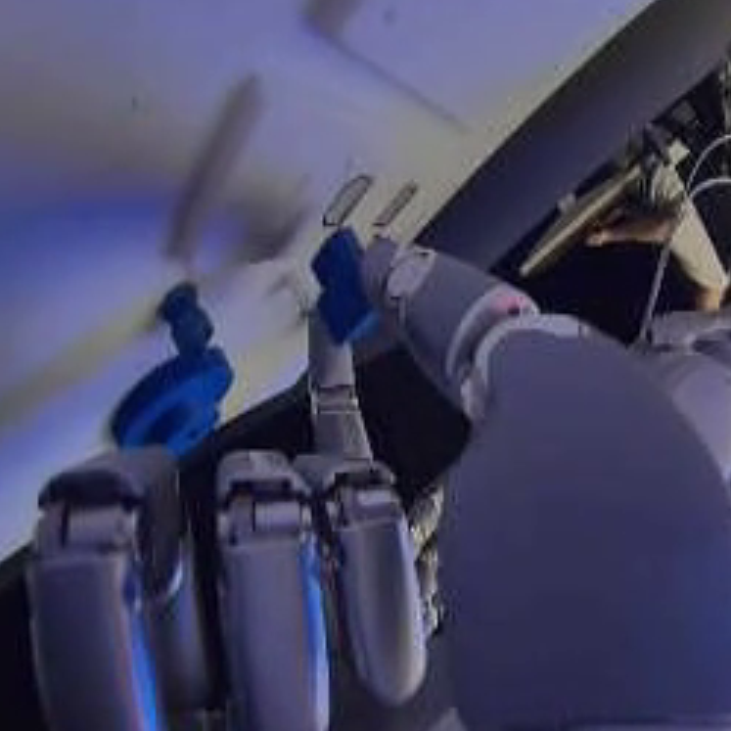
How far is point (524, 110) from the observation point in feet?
0.585

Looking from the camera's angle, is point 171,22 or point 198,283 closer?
point 171,22

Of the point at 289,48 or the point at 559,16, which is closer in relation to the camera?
the point at 289,48

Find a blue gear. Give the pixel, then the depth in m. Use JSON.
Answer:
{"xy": [177, 406], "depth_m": 0.170}

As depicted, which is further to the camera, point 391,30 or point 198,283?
point 198,283

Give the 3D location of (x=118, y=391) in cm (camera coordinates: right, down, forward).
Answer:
(-10.0, 0.7, 14.5)

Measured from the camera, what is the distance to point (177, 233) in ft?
0.350

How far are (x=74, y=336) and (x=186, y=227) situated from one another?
1.68 inches

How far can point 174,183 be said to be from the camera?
0.092 meters

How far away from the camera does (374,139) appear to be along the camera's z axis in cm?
12.7

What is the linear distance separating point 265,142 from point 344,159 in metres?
0.034

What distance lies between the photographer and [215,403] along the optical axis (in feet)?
0.603

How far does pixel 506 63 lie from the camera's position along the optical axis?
129mm

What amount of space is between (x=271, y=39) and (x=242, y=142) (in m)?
0.023

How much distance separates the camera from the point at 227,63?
75 millimetres

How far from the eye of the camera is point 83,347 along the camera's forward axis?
109mm

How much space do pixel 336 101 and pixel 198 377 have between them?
4.24 inches

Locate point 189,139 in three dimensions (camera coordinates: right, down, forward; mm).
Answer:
(-42, -43, 85)
